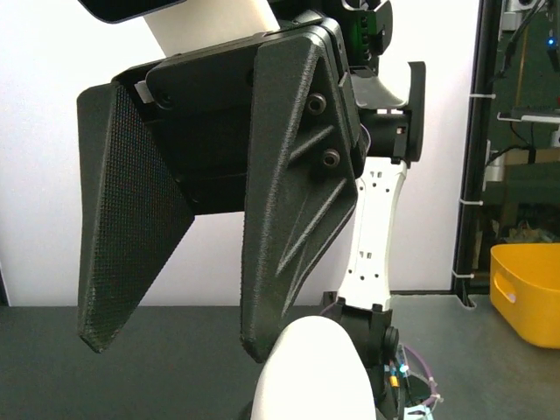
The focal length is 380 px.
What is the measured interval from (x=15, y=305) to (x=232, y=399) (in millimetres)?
628

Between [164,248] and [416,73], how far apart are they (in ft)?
1.382

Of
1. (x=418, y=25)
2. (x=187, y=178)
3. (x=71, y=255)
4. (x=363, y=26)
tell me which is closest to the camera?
(x=187, y=178)

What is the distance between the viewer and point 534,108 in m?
0.627

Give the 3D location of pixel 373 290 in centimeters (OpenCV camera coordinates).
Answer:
(11.6, 10.0, 46.3)

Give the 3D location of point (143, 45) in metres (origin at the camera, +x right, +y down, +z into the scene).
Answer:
(-0.252, -0.306, 0.725)

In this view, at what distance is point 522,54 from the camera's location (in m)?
0.653

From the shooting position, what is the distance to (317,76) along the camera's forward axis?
12.2 centimetres

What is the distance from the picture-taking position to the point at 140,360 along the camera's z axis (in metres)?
0.638

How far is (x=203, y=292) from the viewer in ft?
2.774

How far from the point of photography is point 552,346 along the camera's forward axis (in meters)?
0.587

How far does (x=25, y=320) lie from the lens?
781mm

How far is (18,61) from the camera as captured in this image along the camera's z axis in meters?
0.751

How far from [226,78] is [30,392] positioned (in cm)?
64.4

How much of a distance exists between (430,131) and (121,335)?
699 mm

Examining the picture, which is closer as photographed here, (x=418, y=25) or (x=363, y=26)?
(x=363, y=26)

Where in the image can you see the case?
(311, 372)

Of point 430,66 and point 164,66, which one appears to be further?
point 430,66
